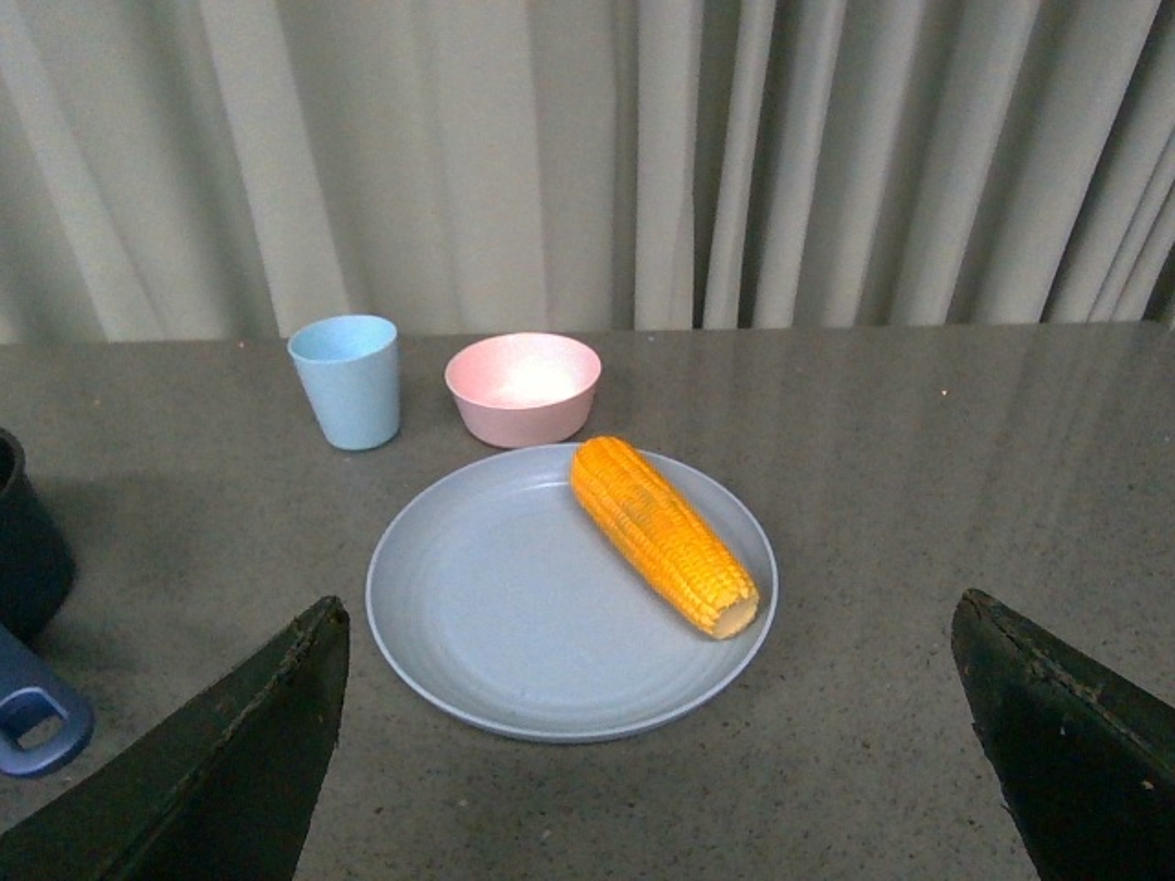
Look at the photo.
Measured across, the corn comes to 47 millimeters.
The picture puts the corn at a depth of 406 millimeters.
